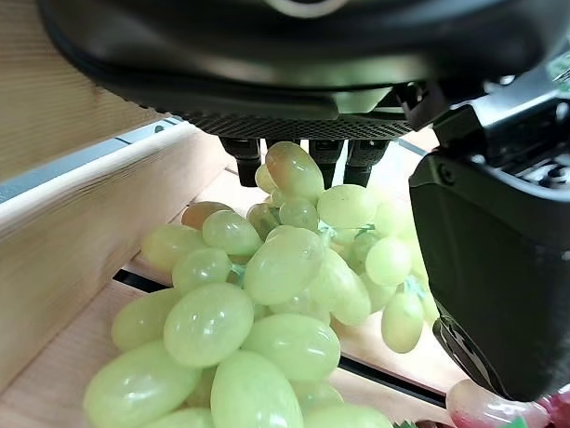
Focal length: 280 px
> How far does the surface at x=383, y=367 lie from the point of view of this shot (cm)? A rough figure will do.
Somewhere near 14 centimetres.
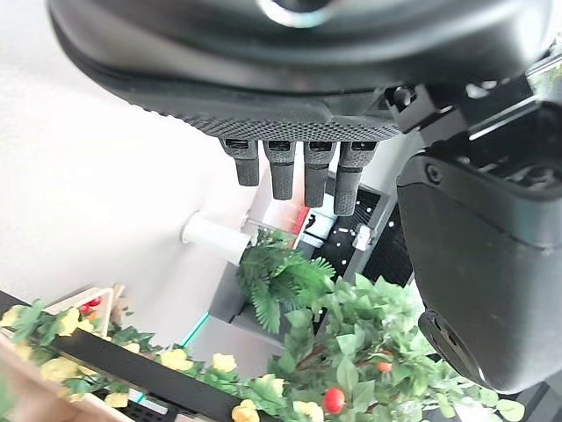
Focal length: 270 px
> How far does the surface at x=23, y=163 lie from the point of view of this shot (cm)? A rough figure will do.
Somewhere near 68 centimetres.
